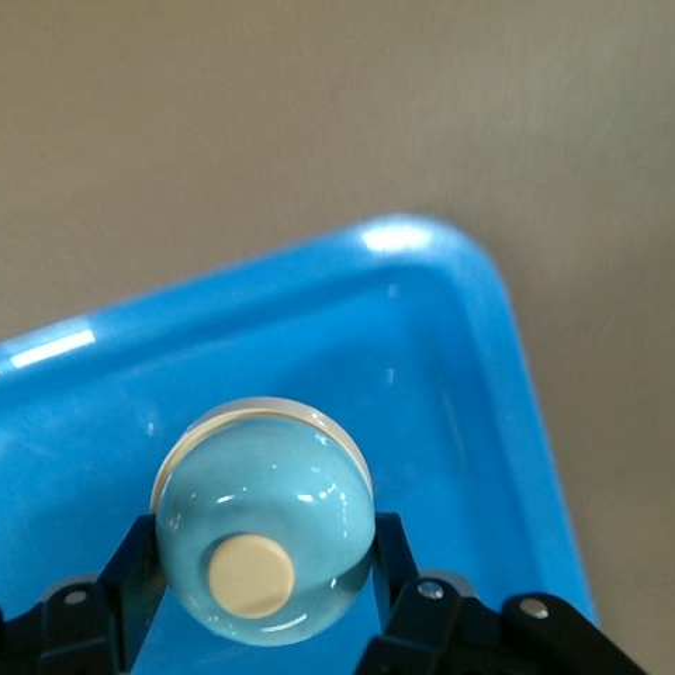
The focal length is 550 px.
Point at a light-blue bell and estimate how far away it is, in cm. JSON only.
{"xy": [265, 522], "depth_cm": 12.3}
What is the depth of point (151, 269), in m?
0.212
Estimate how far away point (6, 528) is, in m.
0.223
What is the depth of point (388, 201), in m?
0.207
